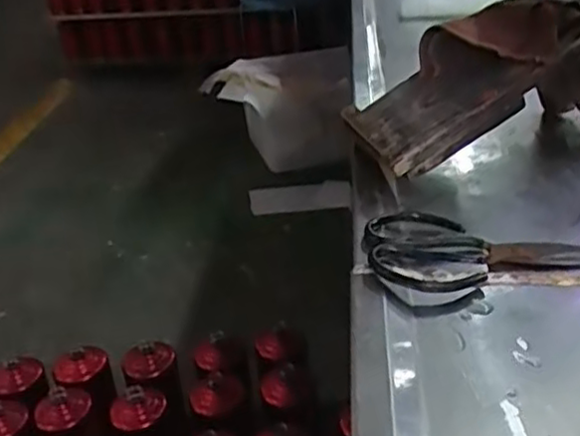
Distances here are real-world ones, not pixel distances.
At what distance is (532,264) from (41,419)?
73.5 centimetres

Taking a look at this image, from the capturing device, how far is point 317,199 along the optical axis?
7.269ft

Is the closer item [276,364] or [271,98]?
[276,364]

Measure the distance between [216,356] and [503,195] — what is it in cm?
57.1

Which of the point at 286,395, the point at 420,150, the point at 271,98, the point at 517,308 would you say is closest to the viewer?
the point at 517,308

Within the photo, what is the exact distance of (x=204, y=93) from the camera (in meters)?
2.264

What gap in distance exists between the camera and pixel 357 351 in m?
0.457

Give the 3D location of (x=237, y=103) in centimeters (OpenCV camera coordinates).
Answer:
(-17.8, -38.9, 237.5)

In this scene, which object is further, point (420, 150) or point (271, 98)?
point (271, 98)

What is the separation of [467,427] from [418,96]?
406 mm

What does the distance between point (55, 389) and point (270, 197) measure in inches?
48.04

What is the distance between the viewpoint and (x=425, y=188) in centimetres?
66.3

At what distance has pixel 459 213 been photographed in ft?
2.066

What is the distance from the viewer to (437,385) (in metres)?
0.438

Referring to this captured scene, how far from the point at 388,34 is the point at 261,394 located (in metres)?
0.689

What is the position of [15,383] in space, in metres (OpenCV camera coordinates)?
(-0.422, 0.255, 1.081)

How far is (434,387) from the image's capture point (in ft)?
1.433

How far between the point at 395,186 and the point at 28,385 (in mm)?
721

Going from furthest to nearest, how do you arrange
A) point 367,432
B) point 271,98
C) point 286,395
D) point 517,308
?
1. point 271,98
2. point 286,395
3. point 517,308
4. point 367,432

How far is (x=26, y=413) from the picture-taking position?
103.9cm

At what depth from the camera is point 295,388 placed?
38.77 inches

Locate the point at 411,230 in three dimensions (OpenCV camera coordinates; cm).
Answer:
(10.6, 1.1, 60.6)
